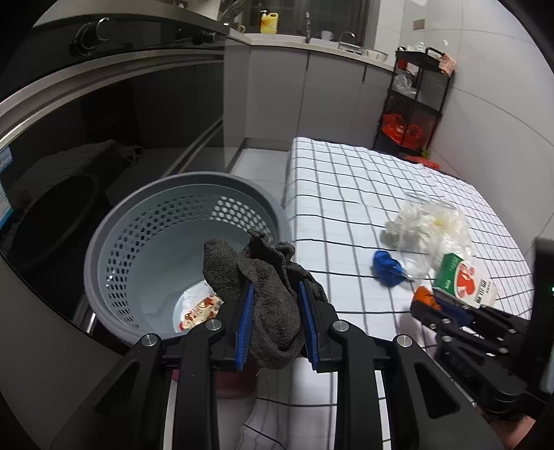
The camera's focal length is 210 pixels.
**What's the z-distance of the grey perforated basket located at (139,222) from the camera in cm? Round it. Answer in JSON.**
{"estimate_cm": 29}

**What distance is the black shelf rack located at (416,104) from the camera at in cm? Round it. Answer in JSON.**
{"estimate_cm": 75}

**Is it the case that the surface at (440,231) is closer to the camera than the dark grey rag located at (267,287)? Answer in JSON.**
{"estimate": false}

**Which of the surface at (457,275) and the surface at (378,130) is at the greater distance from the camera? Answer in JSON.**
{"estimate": "surface at (378,130)"}

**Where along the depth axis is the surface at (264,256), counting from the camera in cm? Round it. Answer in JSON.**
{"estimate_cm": 14}

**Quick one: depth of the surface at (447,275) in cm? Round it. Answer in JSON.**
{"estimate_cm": 20}

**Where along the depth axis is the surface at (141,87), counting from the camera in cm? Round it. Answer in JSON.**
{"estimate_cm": 27}

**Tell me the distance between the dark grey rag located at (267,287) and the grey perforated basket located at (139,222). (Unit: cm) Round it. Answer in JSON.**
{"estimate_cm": 28}

